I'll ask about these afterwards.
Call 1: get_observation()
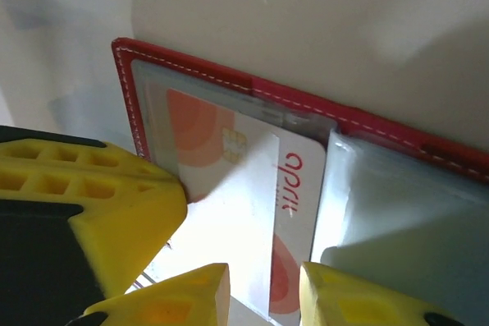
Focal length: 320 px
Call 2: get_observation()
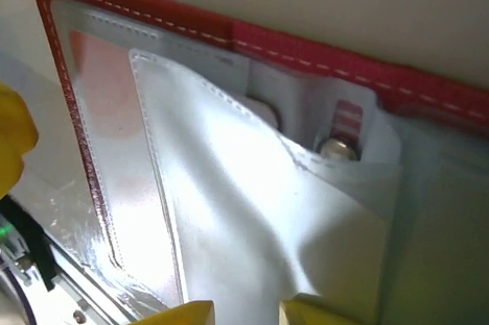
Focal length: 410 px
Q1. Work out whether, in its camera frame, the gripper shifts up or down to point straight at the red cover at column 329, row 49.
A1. Up in the wrist-cam view.

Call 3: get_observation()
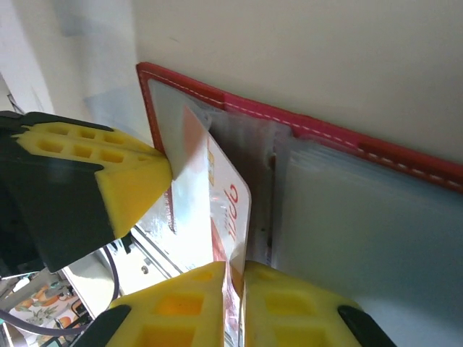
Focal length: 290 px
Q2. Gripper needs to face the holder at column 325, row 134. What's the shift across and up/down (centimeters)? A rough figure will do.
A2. The offset is 2 cm right and 5 cm up.

